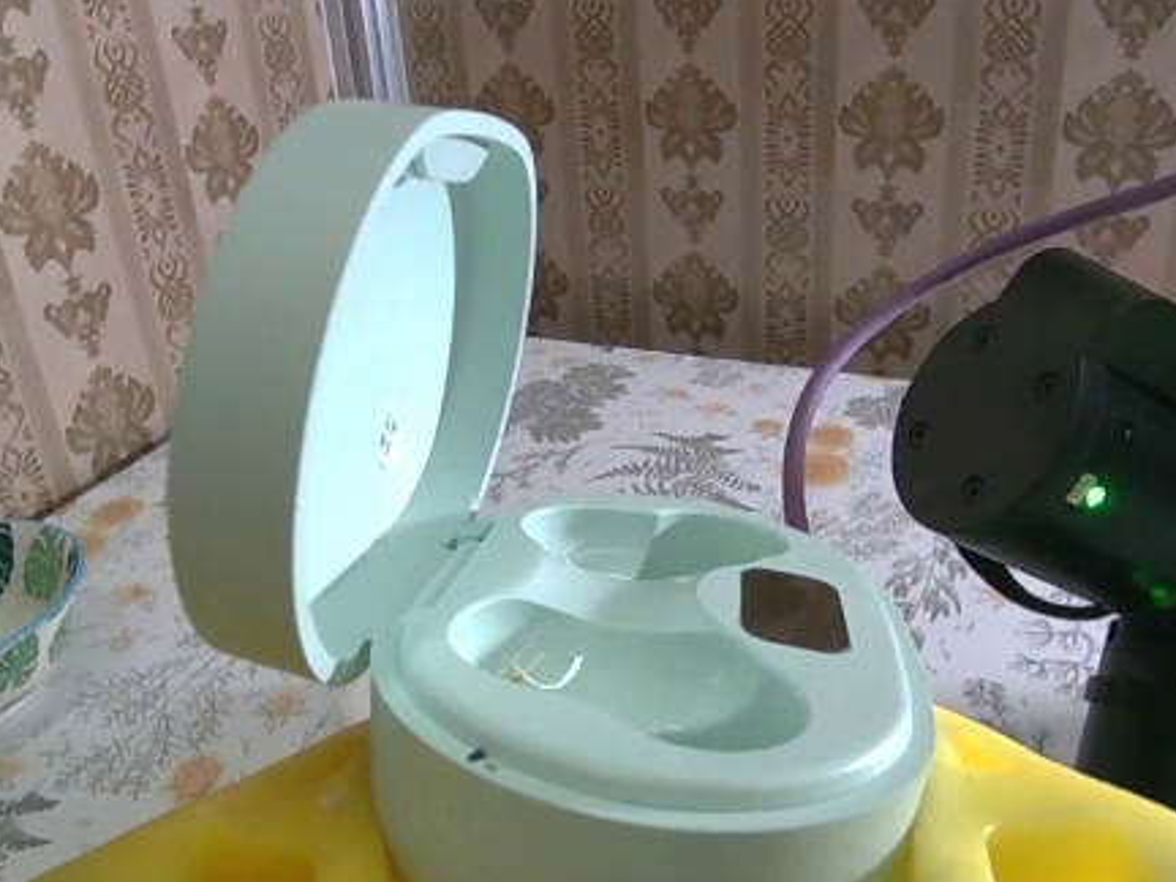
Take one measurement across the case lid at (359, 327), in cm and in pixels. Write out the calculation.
Real size ≈ 4.4 cm
Edges: (279, 669), (411, 107)
Apparent size = √((411 − 279)² + (669 − 107)²) = 577 px
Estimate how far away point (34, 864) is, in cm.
37.5
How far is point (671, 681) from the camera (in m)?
0.075
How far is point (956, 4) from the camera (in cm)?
65.6
